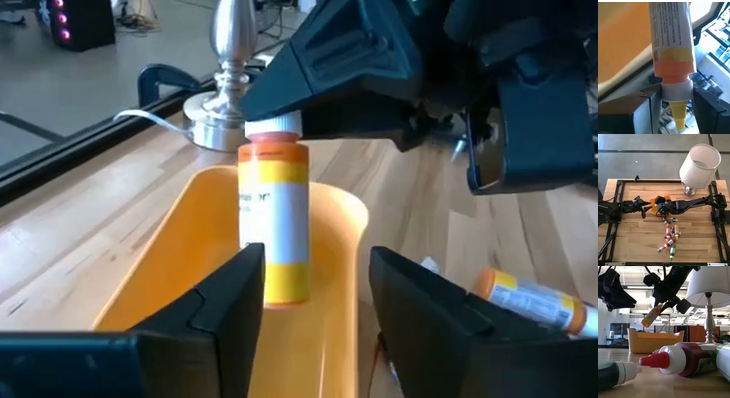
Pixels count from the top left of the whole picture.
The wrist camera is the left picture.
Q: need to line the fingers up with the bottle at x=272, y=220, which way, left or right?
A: Left
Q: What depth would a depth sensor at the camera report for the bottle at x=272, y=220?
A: ~6.2 inches
